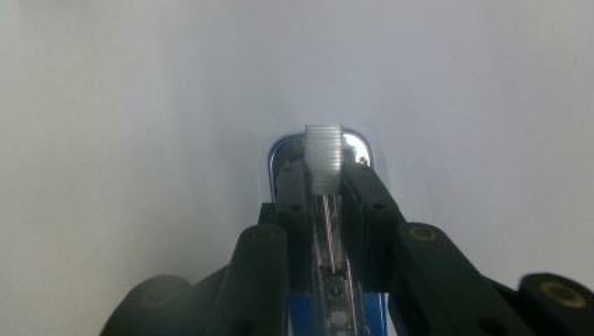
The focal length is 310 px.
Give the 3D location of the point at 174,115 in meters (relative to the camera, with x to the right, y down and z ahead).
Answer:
(-0.073, -0.031, 0.182)

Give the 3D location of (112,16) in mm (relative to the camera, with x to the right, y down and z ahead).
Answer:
(-115, -95, 188)

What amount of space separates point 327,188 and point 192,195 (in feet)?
0.354

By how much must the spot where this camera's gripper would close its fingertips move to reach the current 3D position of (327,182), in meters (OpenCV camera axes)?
(0.001, -0.002, -0.015)

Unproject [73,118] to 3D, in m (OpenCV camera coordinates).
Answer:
(-0.137, -0.030, 0.186)

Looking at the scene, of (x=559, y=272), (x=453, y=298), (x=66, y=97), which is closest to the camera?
(x=453, y=298)

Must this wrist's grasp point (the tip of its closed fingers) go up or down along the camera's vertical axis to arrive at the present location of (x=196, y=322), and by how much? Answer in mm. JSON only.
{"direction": "down", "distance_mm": 21}

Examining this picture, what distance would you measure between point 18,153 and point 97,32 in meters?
0.089

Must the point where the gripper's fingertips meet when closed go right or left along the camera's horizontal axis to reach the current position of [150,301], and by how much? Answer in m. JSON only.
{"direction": "left", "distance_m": 0.036}

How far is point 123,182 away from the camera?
0.598 ft

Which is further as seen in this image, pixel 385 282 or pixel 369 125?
pixel 369 125

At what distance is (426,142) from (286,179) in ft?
0.370

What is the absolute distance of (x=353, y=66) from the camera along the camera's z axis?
6.96 inches

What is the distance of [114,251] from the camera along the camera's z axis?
18.1 cm

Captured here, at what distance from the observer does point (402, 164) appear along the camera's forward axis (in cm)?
17.2

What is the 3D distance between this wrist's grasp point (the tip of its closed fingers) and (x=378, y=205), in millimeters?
37

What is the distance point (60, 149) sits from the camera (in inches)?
7.32

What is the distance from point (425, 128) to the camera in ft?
0.566

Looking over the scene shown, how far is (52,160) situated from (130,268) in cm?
8.3

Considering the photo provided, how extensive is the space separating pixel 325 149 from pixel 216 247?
4.33 inches

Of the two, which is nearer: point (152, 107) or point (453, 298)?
point (453, 298)

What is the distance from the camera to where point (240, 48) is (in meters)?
0.182

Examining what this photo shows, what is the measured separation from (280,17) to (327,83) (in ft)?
0.161

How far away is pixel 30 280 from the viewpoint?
0.183m

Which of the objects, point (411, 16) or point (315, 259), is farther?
point (411, 16)

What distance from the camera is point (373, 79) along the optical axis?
17.6 cm

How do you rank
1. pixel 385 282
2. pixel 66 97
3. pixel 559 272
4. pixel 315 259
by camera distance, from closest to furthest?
pixel 385 282
pixel 315 259
pixel 559 272
pixel 66 97
